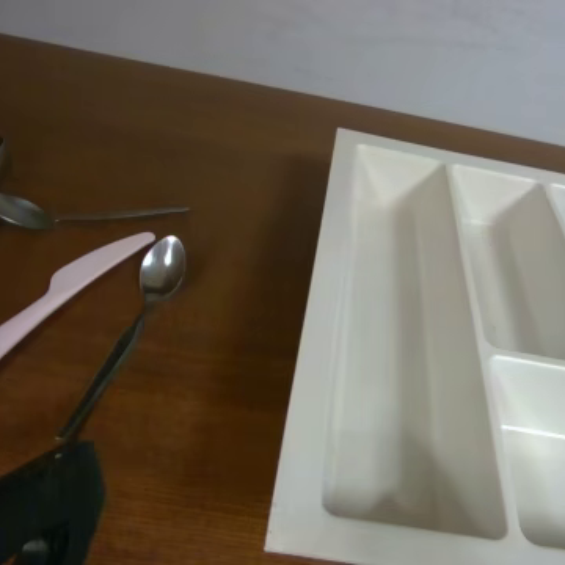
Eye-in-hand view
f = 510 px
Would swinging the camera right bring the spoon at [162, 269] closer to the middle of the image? No.
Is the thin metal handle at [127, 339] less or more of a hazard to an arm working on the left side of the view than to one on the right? More.
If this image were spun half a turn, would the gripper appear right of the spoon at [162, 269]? No.
